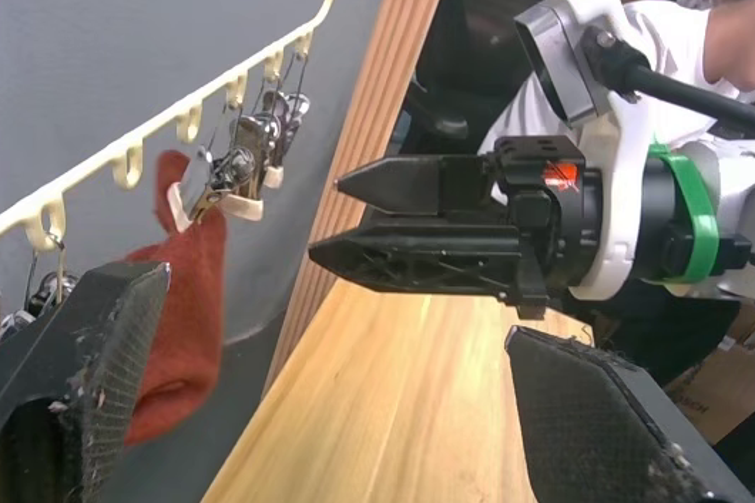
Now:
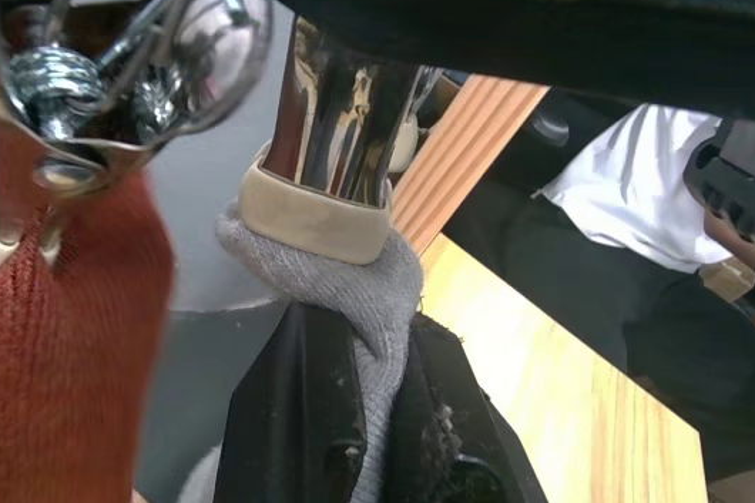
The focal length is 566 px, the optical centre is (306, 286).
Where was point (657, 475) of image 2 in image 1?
hidden
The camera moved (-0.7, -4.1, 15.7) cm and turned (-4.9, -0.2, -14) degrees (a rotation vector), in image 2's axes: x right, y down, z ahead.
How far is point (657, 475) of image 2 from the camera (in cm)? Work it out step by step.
Same point in image 1: hidden, so can't triangulate
Estimated depth: about 45.8 cm
